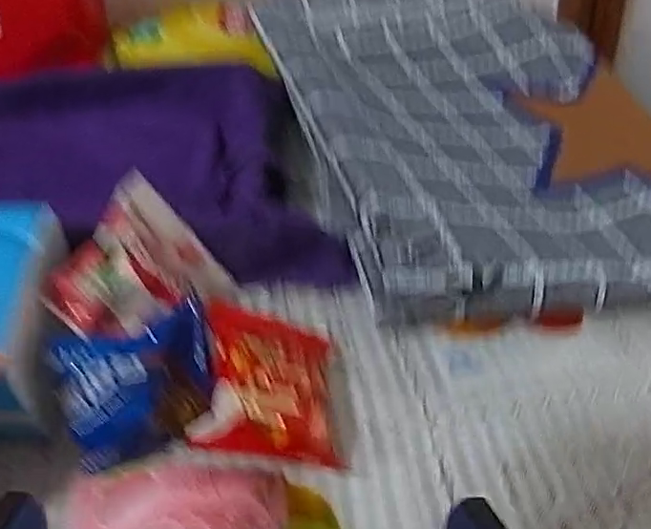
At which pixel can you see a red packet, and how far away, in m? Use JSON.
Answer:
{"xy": [275, 397], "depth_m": 0.197}

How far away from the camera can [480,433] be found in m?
0.220

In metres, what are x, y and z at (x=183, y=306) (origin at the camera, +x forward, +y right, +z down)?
(0.217, -0.053, 0.016)

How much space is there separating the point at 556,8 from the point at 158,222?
53.4cm

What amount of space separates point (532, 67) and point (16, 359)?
402 mm

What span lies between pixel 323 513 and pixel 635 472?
0.132m

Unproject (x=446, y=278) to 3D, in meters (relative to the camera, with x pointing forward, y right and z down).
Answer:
(0.239, 0.050, 0.005)

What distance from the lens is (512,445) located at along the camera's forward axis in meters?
0.217

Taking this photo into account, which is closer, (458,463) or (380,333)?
(458,463)

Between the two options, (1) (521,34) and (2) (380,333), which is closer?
(2) (380,333)

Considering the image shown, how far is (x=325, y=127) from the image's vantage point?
0.299 m

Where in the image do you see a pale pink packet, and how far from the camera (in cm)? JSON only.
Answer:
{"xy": [184, 526], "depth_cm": 15.7}

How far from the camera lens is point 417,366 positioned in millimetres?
245

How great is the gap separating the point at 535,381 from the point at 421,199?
0.317 ft

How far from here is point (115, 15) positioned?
49.3 centimetres

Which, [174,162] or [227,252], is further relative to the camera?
[174,162]

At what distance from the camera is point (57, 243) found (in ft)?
0.744

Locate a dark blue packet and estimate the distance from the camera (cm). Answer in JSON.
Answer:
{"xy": [117, 392], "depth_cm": 18.7}

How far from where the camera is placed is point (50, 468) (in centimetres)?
19.2

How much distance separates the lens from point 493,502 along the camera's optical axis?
0.644 ft
